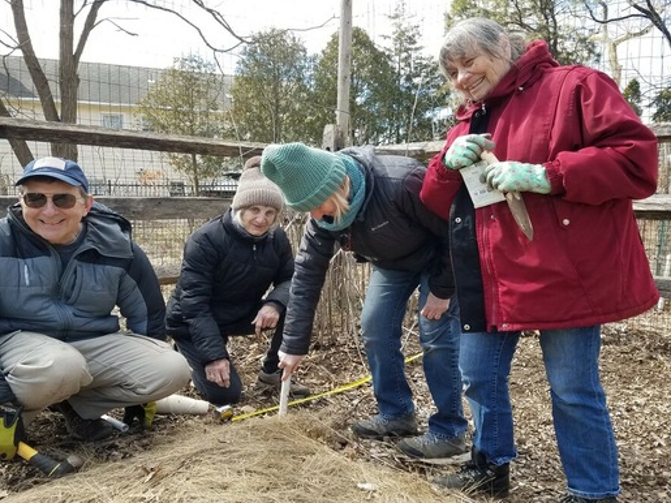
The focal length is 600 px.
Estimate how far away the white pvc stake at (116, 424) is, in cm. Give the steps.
Opposite edges: (102, 415), (128, 430)
Physical size: about 13.1 cm
Apparent size = sqrt((128 - 102)^2 + (430 - 415)^2) = 30 px
Distance = focal length * physical size / apparent size = 600 * 13.1 / 30 = 262.0 cm
